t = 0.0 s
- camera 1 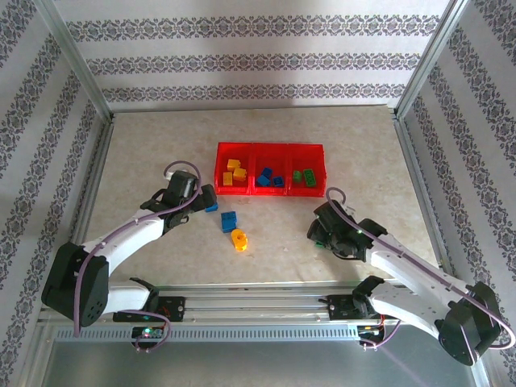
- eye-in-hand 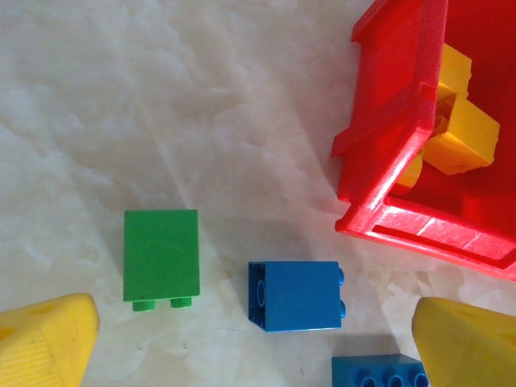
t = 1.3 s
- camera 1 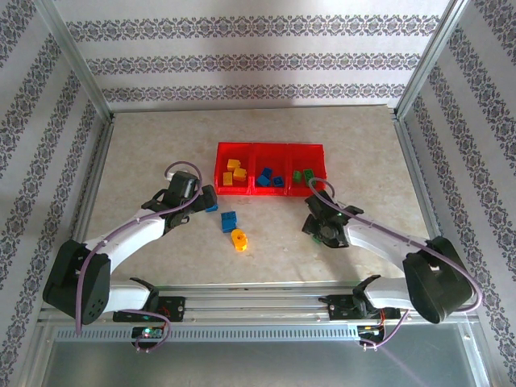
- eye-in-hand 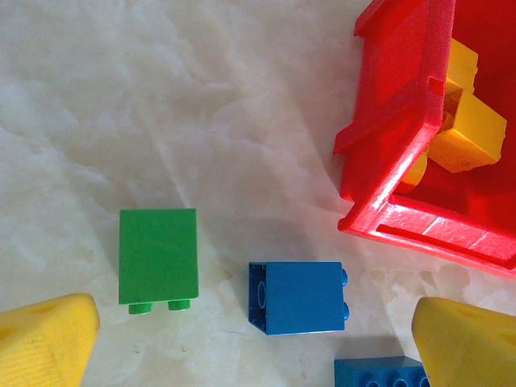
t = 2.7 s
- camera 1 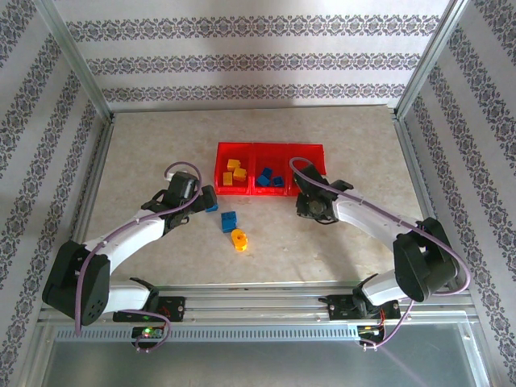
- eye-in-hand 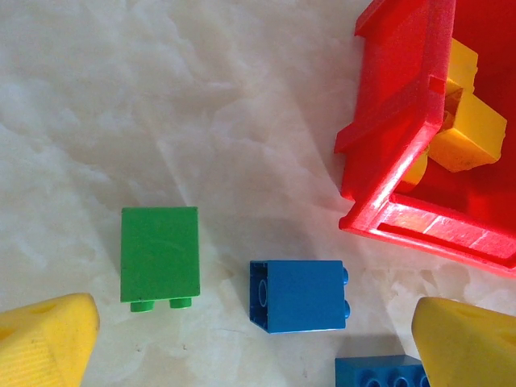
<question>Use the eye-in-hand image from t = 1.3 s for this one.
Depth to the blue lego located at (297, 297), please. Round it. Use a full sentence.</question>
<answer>From where the picture was taken, the blue lego located at (297, 297) is about 14 cm away.</answer>
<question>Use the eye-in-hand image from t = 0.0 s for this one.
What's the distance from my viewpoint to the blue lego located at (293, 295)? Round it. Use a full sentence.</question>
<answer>Seen from the camera, the blue lego located at (293, 295) lies at a depth of 15 cm.</answer>
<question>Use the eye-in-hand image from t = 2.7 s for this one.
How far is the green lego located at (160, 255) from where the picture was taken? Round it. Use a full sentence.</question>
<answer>The depth at the green lego located at (160, 255) is 13 cm.</answer>
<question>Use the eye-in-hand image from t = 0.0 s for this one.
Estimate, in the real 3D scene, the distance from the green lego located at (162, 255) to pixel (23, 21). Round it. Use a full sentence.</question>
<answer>As the crow flies, the green lego located at (162, 255) to pixel (23, 21) is 15 cm.</answer>
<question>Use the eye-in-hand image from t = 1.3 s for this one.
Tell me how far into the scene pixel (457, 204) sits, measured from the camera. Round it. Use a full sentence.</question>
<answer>From the look of it, pixel (457, 204) is 21 cm from the camera.</answer>
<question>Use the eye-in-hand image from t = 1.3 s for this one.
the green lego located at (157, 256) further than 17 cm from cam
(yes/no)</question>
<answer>No</answer>
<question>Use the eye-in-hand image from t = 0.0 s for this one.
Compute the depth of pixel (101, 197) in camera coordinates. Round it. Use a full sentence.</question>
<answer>The camera sees pixel (101, 197) at a depth of 16 cm.</answer>
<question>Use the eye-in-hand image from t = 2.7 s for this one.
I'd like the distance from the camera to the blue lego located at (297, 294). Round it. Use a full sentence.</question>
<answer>Measured from the camera, the blue lego located at (297, 294) is 14 cm away.</answer>
